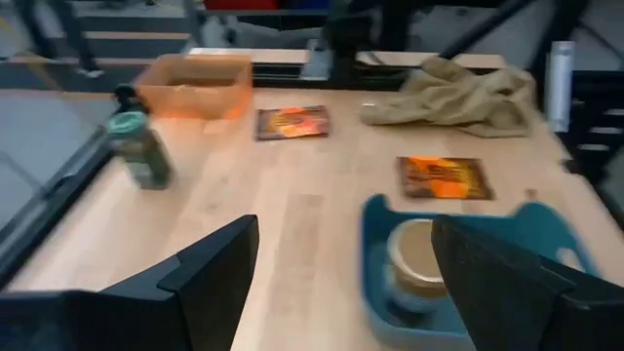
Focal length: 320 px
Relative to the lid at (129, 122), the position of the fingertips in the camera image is lower.
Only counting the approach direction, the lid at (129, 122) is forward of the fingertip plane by 30 centimetres.
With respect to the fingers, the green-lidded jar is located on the left.
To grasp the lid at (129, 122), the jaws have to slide left.
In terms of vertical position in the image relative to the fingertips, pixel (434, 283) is further down.
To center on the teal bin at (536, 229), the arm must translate right.
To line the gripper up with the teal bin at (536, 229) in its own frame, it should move 22 centimetres right and 11 centimetres down.
